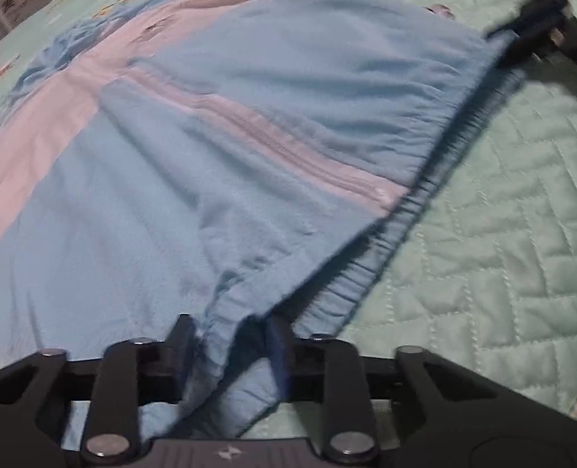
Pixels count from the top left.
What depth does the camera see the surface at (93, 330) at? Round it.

17 centimeters

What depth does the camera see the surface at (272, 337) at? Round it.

12 centimeters

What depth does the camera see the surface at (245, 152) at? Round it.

21 centimeters

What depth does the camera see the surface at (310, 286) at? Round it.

15 centimeters

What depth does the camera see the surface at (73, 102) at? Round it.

37 centimeters

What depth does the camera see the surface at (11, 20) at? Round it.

162 centimeters

